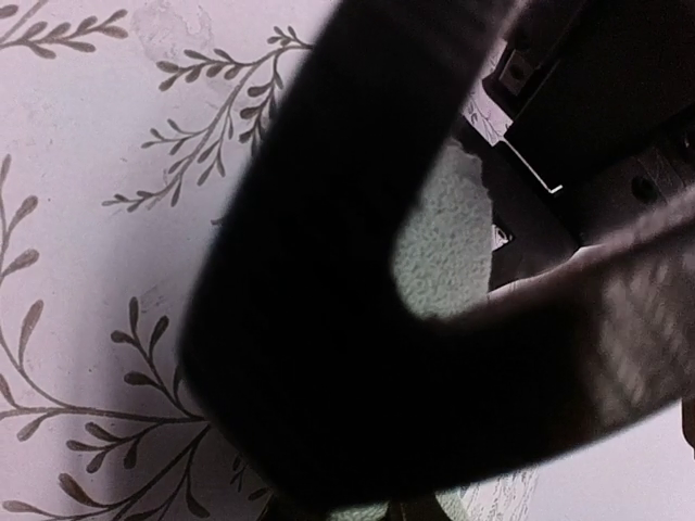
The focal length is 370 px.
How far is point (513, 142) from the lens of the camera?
110 millimetres

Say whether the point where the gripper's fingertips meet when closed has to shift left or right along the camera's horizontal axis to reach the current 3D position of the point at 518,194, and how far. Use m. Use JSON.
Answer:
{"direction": "right", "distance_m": 0.055}

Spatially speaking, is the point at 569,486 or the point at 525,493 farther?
the point at 569,486

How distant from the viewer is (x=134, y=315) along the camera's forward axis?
0.071 meters

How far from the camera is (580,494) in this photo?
1.317 ft

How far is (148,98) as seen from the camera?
0.071 meters

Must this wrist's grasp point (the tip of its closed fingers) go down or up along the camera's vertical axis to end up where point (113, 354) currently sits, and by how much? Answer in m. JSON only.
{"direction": "up", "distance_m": 0.032}

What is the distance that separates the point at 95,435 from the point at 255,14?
11.9 centimetres

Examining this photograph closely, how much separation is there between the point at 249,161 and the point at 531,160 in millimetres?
87

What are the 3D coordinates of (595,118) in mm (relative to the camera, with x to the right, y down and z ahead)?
(60, -34, 72)

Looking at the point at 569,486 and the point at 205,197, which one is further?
the point at 569,486

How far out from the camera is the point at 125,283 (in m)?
0.069

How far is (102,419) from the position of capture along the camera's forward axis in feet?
0.207

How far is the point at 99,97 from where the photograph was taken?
62 mm

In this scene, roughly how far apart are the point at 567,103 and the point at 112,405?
0.424 feet

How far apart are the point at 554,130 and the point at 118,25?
0.116 m

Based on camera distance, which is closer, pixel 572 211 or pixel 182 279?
pixel 182 279

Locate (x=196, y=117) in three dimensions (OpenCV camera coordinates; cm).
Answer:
(-3.7, -3.4, 8.1)

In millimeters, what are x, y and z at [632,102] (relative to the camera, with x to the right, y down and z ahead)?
(62, -34, 59)

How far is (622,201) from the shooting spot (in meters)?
0.080

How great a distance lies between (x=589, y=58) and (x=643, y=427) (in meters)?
0.557

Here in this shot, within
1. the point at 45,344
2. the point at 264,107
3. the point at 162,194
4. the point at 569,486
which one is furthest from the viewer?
the point at 569,486

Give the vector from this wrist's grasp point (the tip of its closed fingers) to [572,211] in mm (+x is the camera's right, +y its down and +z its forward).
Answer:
(71, -67, 10)

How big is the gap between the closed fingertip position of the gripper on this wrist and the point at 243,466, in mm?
32

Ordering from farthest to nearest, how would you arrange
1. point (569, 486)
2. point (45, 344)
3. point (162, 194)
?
1. point (569, 486)
2. point (162, 194)
3. point (45, 344)

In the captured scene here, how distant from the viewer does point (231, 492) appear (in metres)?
0.086

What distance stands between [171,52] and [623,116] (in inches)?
4.27
